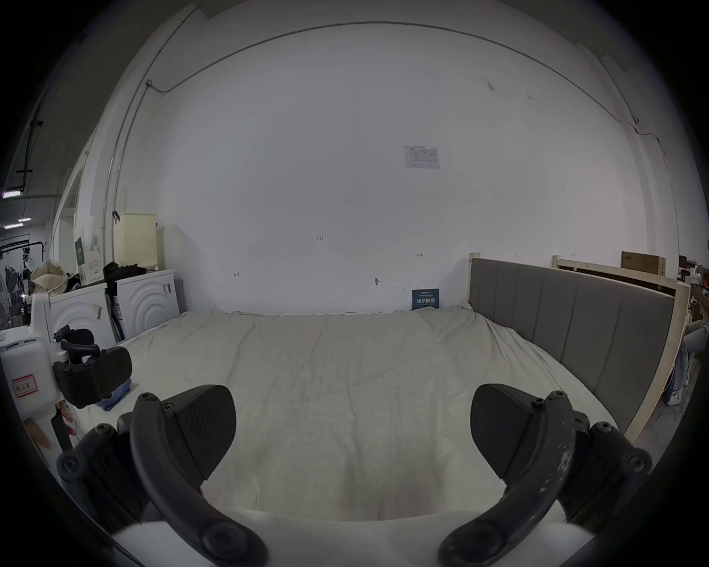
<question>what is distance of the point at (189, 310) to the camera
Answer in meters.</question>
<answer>1.43 m</answer>
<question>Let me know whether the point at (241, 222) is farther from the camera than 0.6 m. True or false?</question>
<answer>true</answer>
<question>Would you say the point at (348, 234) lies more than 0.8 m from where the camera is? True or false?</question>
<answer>true</answer>
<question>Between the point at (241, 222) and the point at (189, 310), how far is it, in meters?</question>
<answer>0.92 m</answer>
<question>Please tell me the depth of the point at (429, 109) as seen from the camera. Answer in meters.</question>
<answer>1.06 m</answer>
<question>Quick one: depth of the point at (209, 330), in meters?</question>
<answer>0.92 m</answer>
